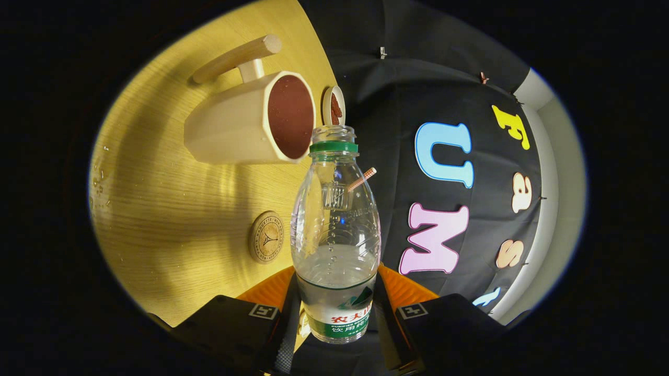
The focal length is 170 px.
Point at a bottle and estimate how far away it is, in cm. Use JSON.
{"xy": [335, 228], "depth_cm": 9.4}
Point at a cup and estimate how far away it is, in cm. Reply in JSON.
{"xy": [249, 126], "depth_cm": 7.4}
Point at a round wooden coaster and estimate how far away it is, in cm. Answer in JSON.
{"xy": [265, 238], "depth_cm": 24.1}
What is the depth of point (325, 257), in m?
0.094
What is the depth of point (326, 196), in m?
0.095
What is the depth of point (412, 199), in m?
0.627
